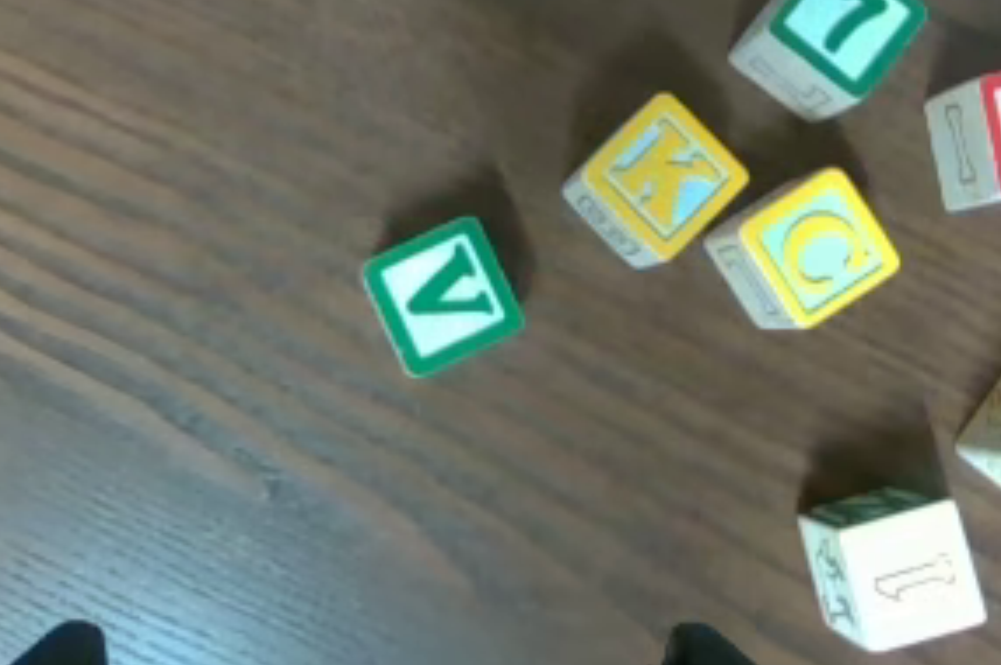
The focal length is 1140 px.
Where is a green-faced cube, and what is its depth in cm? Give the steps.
Location: (439, 285)
Opposite edges: (383, 324), (500, 269)
Span in pixels = sqrt((500 - 383)^2 + (324 - 269)^2) = 129 px
True span: about 3.1 cm
Distance = focal length * true span / span in pixels = 1140 * 3.1 / 129 = 27.4 cm
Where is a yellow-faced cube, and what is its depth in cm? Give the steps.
Location: (656, 183)
Opposite edges: (604, 235), (705, 134)
Span in pixels = sqrt((705 - 604)^2 + (235 - 134)^2) = 143 px
True span: about 3.4 cm
Distance = focal length * true span / span in pixels = 1140 * 3.4 / 143 = 27.1 cm
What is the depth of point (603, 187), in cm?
27.1
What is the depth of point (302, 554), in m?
0.296
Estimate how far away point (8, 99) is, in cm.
30.2
